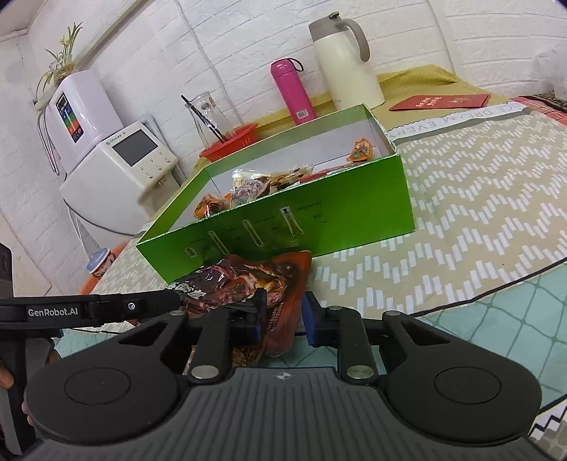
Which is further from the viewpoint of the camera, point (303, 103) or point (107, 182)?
point (107, 182)

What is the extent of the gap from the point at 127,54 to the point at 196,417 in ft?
3.41

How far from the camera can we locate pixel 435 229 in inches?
7.38

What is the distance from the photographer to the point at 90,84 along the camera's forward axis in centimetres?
60.4

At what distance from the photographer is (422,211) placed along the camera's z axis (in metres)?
0.21

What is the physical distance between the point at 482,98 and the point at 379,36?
35.5 cm

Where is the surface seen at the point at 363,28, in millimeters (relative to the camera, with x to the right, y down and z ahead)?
(213, -543, 536)

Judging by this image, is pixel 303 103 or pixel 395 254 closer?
pixel 395 254

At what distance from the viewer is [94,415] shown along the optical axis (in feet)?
0.11

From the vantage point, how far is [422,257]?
17.3 cm

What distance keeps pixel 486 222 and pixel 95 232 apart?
1.15 metres

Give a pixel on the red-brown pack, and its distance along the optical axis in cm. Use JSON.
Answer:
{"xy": [280, 284], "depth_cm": 17.0}

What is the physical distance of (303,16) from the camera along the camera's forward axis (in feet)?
1.79

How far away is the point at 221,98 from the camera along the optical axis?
73.0 cm

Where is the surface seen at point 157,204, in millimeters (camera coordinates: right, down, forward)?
(-421, -87, 801)

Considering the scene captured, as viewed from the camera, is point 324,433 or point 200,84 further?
point 200,84

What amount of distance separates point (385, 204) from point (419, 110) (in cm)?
37.3

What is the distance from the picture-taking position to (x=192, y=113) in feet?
2.07
